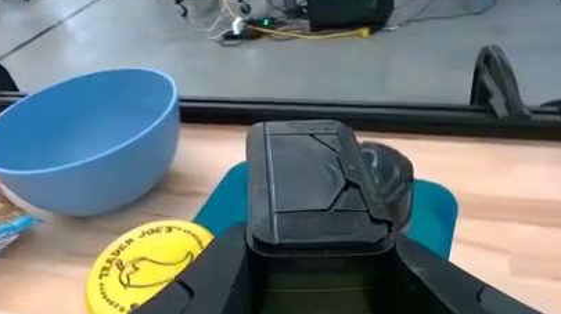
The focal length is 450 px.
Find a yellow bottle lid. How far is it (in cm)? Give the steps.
Pixel: (143, 260)
Edge pixels: (87, 307), (188, 223)
Apparent span = sqrt((188 - 87)^2 + (307 - 223)^2) = 131 px
True span ≈ 4.4 cm
Depth = focal length * true span / apparent span = 450 * 4.4 / 131 = 15.1 cm
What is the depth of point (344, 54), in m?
2.56
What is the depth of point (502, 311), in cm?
6.4
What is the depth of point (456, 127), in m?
0.37
